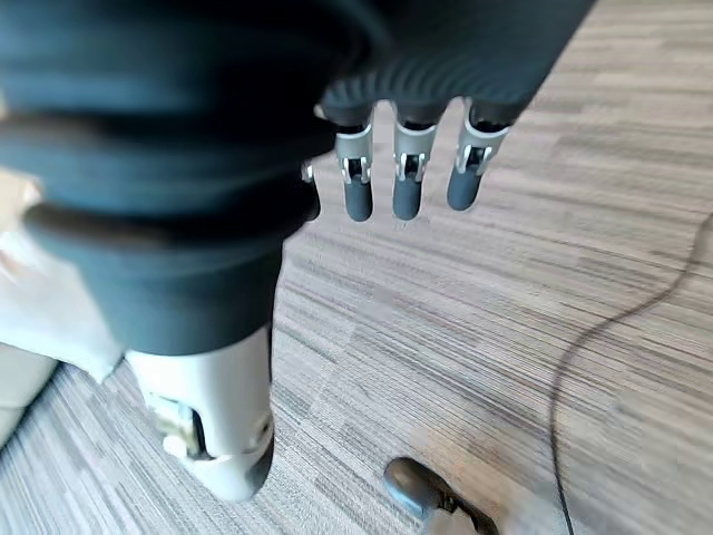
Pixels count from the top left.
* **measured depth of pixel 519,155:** 74.6 cm
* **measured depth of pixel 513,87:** 7.6 cm
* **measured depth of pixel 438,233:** 74.3 cm
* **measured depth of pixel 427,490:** 56.1 cm
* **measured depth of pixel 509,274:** 64.9 cm
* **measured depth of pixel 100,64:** 3.8 cm
